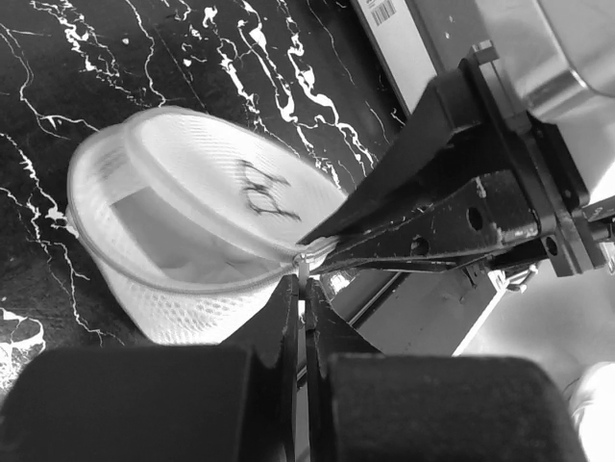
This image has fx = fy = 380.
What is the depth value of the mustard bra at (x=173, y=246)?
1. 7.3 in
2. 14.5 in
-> 1.
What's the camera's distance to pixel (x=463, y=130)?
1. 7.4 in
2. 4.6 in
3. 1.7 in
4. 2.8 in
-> 2.
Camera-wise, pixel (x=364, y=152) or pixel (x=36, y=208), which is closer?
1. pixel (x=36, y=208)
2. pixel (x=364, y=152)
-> 1.
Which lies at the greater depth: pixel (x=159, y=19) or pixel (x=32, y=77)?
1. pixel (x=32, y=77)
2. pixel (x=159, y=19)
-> 2.
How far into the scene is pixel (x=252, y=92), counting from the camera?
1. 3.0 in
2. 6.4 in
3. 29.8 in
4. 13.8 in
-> 4.
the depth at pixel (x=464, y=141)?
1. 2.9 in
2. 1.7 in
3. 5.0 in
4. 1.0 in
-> 3.
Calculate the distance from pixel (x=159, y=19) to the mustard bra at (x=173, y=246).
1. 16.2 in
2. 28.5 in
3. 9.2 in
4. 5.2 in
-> 3.
